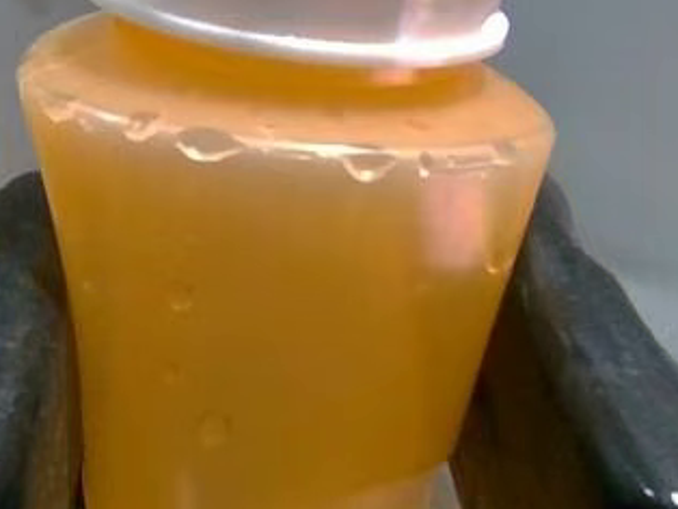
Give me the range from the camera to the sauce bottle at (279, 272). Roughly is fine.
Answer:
6 cm.
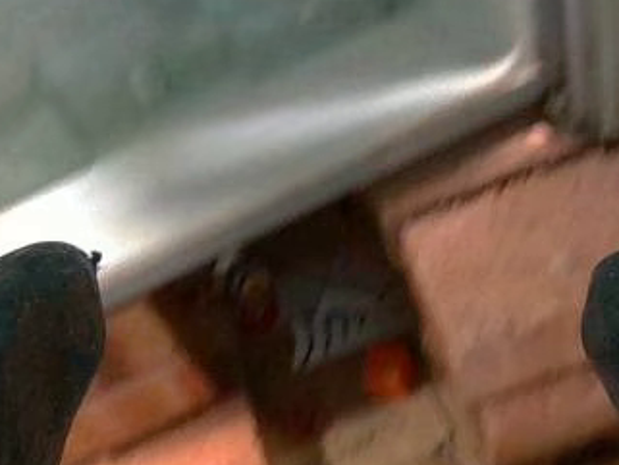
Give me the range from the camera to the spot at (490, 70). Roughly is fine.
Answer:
44 cm.
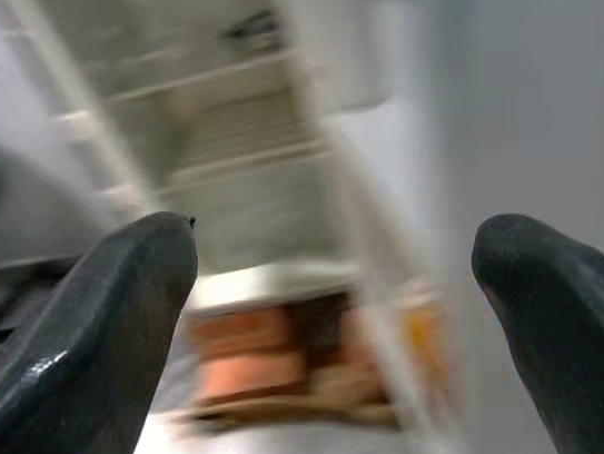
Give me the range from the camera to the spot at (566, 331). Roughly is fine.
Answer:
7 cm.
